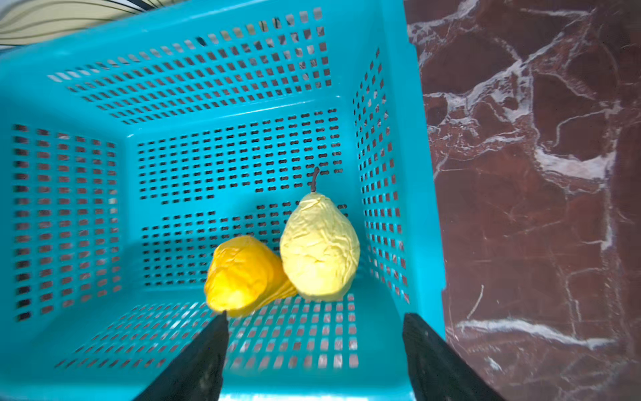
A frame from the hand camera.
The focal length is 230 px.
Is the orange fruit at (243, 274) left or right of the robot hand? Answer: left
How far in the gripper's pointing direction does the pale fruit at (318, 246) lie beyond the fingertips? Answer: 8.2 cm
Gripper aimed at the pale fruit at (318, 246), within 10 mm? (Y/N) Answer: N
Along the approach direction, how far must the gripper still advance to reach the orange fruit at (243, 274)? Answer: 7.9 cm
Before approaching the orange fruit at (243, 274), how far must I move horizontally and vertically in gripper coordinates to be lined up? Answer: 6.1 cm left and 5.0 cm down
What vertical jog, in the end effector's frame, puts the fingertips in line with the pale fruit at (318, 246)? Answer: 2.5 cm down
